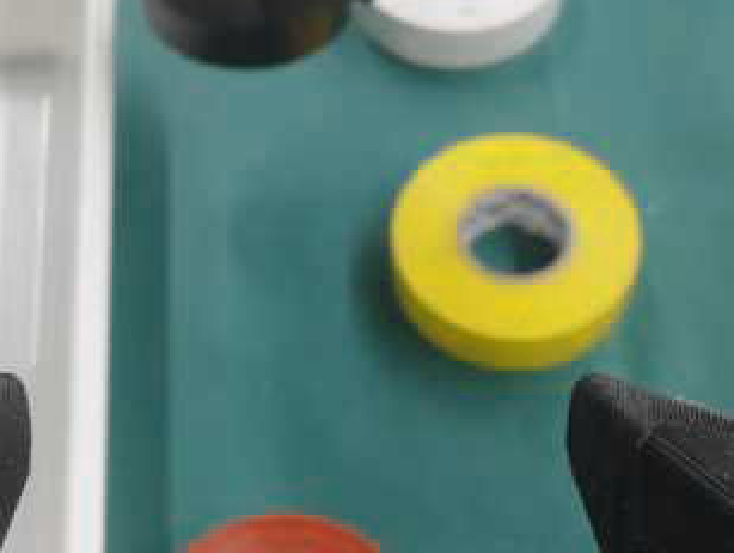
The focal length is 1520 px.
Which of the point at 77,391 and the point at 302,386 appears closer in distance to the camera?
the point at 77,391

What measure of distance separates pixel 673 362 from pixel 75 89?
0.681 ft

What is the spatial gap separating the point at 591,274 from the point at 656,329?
0.096ft

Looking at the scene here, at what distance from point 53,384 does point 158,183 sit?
88 mm

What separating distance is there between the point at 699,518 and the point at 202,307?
35.8cm

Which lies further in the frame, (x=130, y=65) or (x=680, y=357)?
(x=130, y=65)

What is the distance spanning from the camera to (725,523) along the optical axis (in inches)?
4.73

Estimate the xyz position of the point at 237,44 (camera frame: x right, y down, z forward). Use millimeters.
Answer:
(-30, -55, 360)

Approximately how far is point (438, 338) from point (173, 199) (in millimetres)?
102

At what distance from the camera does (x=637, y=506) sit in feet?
0.470

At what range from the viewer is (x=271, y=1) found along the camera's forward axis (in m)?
0.355

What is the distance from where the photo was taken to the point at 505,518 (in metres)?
0.436

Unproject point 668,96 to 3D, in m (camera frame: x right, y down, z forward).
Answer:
(0.101, -0.060, 0.522)

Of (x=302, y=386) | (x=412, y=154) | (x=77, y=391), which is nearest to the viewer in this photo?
(x=77, y=391)

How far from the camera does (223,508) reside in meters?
0.437

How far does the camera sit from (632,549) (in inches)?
5.77

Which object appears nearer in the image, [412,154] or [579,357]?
[579,357]

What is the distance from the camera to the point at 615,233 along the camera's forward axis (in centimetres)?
46.9

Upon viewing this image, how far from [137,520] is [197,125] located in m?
0.146

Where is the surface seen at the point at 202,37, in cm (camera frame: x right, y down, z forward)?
(-3.9, -5.6, 36.0)

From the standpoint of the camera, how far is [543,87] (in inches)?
20.67

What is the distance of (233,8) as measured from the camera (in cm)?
35.5

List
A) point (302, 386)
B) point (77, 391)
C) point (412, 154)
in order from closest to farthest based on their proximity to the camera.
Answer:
1. point (77, 391)
2. point (302, 386)
3. point (412, 154)
